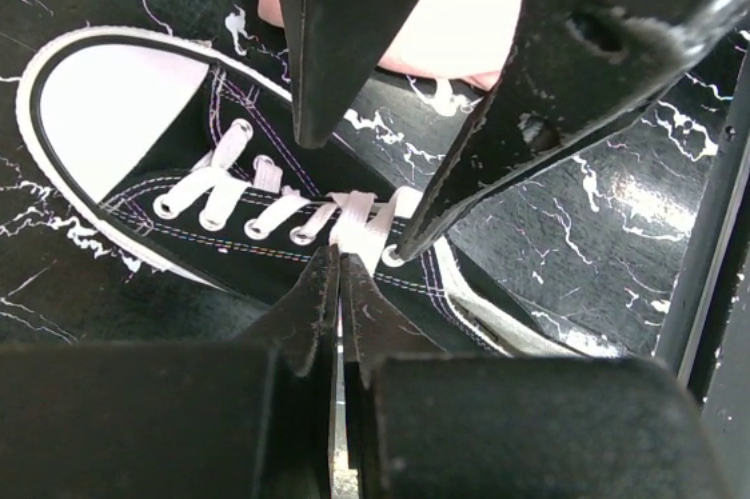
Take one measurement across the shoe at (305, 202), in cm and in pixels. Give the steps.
Actual size: about 7.6 cm
Edges: (248, 297), (341, 143)
Size in the image = sqrt((341 - 248)^2 + (297 - 143)^2) = 180 px
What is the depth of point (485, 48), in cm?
25.5
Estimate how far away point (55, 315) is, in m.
0.215
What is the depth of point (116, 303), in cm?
22.2
